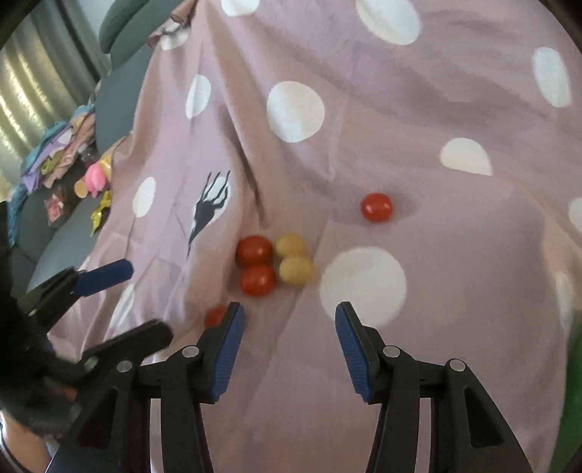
> What's the camera's distance to the surface at [308, 55]? Give it in millimetres. Tell me briefly.
It's about 204 mm away.
> The surface at [244, 104] and the surface at [198, 375]: distance? Give it in millimetres. Tell me briefly.
About 251 mm apart.
> Next: the surface at [198, 375] or the surface at [244, 104], which is closer to the camera? Tell me briefly.
The surface at [198, 375].
> The surface at [345, 111] further away than the surface at [379, 271]?
Yes.
> Of the surface at [377, 133] and the surface at [288, 331], is the latter farther from the camera?
No.
